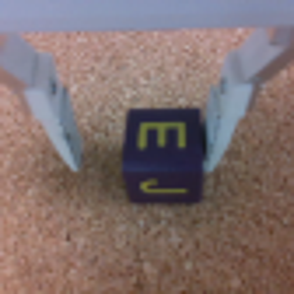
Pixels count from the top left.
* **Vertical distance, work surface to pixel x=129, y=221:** 0 cm
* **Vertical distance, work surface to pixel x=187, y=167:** 3 cm
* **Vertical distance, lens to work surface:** 17 cm
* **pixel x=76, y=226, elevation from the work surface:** 0 cm
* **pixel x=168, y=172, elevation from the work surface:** 3 cm
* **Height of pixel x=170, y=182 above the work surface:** 2 cm
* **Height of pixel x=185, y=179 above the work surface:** 3 cm
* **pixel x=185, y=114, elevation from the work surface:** 3 cm
